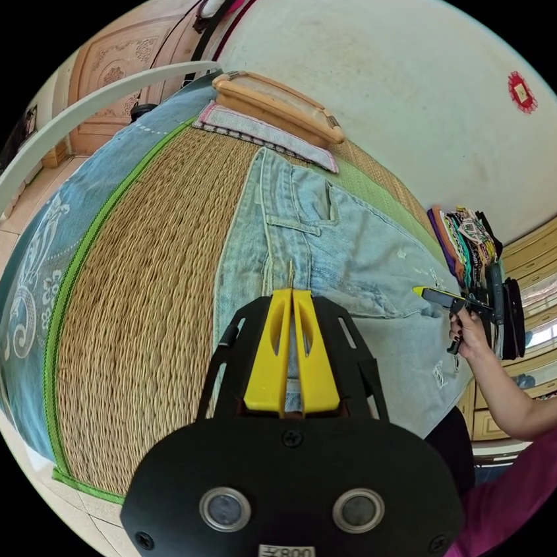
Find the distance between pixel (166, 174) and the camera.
0.261 m
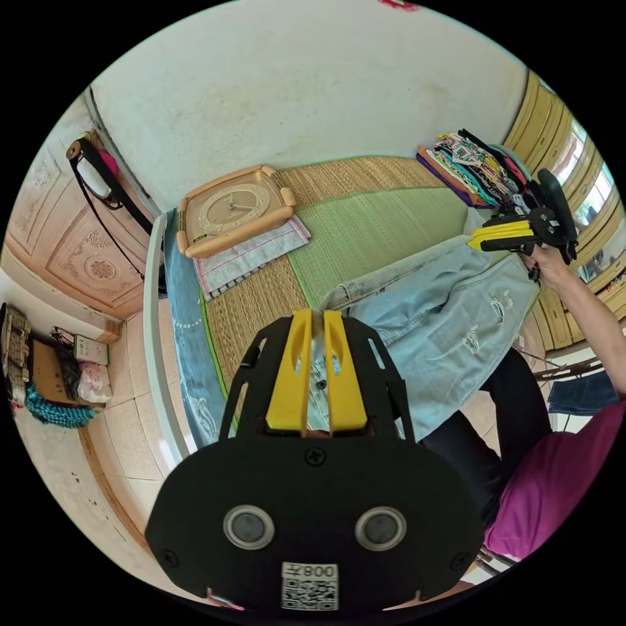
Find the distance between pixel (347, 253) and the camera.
0.635 m
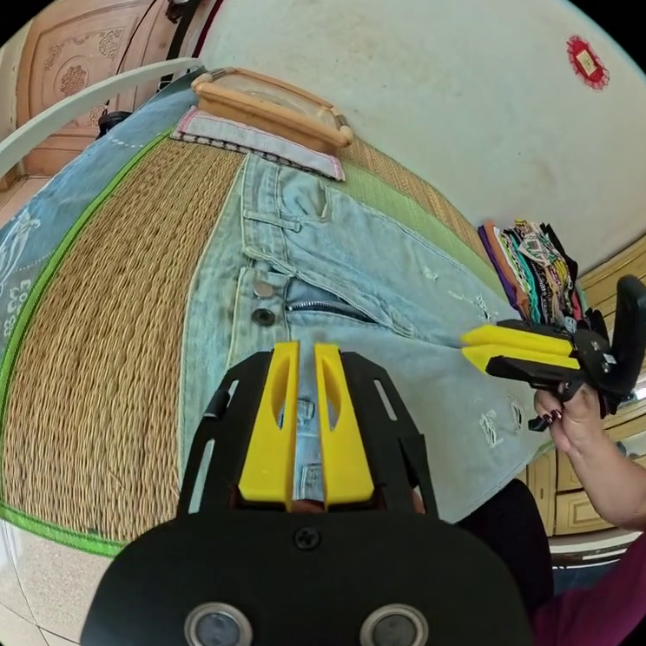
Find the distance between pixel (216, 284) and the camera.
0.290 m
